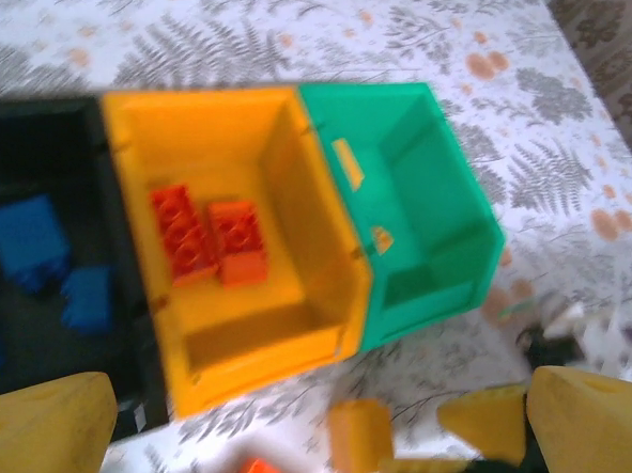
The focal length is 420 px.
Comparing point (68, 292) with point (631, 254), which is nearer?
point (68, 292)

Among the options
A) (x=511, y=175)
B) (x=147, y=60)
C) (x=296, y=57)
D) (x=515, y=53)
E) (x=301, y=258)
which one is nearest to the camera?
(x=301, y=258)

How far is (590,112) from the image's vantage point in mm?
567

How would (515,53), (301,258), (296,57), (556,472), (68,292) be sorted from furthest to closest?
(515,53) > (296,57) > (301,258) > (68,292) > (556,472)

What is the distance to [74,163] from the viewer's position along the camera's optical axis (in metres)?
0.259

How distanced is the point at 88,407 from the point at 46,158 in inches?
8.38

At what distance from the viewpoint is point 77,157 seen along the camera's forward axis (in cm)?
25.3

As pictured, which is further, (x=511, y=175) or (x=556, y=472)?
(x=511, y=175)

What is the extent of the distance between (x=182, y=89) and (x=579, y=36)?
0.658m

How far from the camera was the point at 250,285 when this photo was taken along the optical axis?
29.6 centimetres

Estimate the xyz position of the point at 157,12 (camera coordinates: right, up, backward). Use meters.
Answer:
(-0.139, 0.197, -0.360)

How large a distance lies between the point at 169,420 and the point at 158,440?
0.037m

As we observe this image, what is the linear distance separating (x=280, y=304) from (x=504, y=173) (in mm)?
299

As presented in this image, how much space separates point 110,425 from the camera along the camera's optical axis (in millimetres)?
93

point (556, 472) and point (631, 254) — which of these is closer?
point (556, 472)

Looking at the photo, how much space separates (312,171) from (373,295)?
8.6 centimetres

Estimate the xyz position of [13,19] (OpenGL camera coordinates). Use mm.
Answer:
(-227, 163, -308)

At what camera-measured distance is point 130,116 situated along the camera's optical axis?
234 millimetres

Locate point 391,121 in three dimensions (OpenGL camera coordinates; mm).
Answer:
(64, 98, -355)

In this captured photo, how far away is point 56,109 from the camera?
214 mm

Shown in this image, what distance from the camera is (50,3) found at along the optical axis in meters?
0.325

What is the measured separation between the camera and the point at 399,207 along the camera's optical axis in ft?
1.230

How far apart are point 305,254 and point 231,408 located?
112 millimetres
